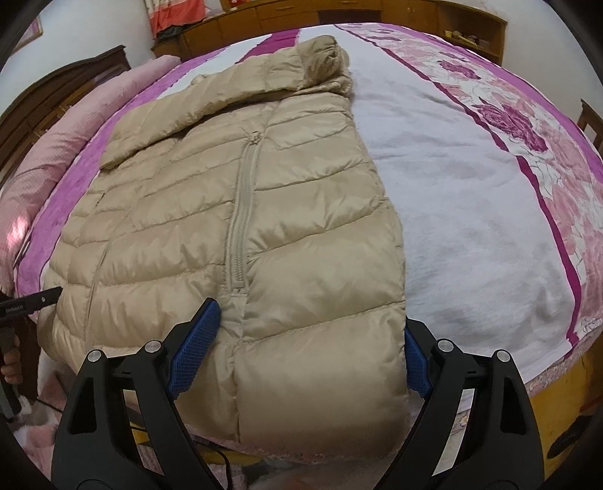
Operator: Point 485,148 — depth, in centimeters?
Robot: ~15.7 centimetres
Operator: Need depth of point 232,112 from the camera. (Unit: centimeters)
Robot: ~24.6 centimetres
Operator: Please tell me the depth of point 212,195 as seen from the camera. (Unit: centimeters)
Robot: ~14.8 centimetres
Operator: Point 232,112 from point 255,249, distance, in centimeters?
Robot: ~21.9 centimetres
